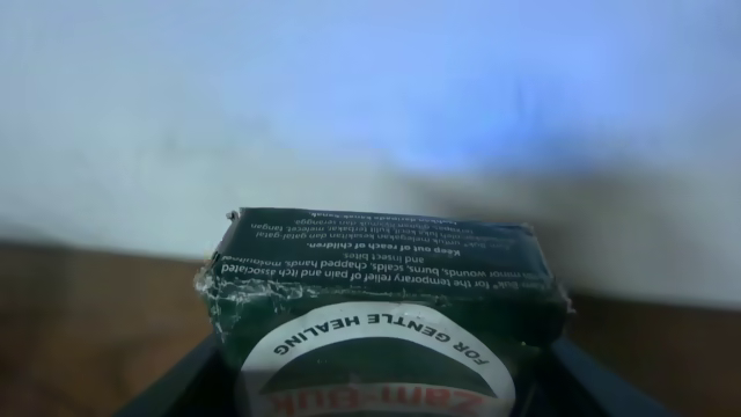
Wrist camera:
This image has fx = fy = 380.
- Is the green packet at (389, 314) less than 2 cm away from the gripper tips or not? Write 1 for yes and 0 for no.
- 0
